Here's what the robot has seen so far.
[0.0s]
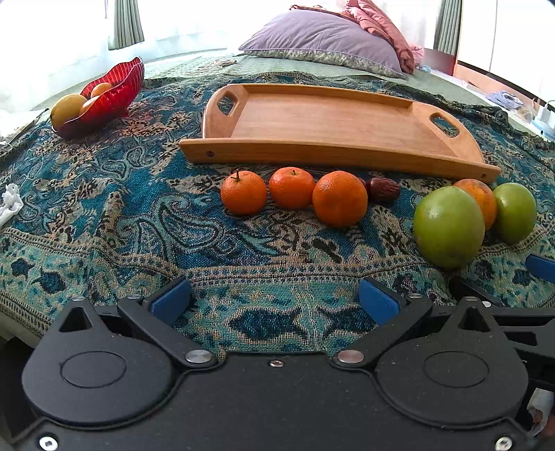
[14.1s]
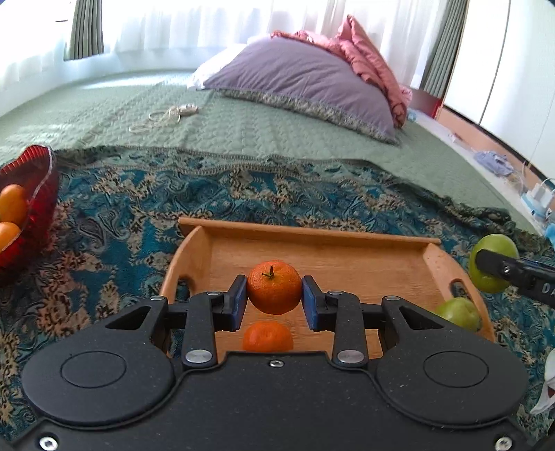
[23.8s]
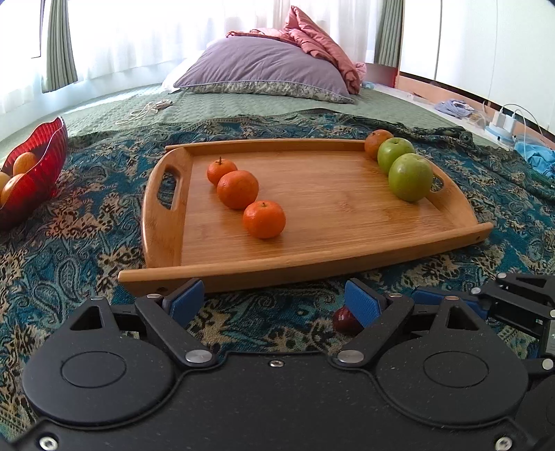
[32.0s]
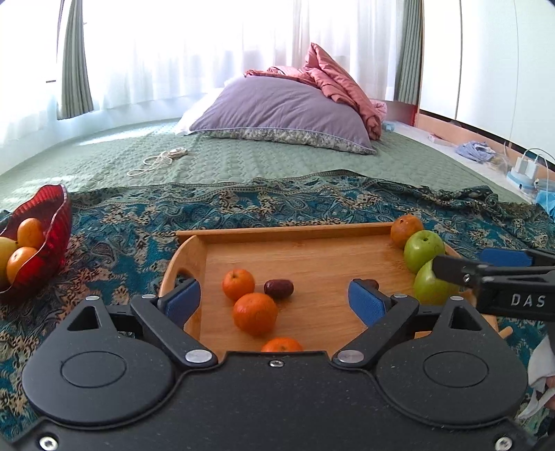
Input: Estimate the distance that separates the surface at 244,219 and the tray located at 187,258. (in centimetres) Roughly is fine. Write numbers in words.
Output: Thirteen centimetres
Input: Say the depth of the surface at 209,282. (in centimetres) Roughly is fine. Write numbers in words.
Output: Twenty-nine centimetres
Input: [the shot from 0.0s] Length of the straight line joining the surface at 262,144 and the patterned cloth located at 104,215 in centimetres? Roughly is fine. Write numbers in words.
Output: Fifteen centimetres
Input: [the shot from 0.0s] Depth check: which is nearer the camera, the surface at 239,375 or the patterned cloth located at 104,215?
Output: The surface at 239,375
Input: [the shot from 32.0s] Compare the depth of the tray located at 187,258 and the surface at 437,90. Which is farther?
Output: The surface at 437,90
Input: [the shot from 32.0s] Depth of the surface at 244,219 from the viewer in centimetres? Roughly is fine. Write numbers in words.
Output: Forty centimetres
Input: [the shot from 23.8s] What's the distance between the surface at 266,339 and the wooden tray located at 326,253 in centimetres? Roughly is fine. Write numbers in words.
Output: Eight centimetres
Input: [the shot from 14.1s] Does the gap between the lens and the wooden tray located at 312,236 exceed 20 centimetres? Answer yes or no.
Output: Yes
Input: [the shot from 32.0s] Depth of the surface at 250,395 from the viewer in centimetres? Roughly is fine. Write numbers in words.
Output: Five centimetres
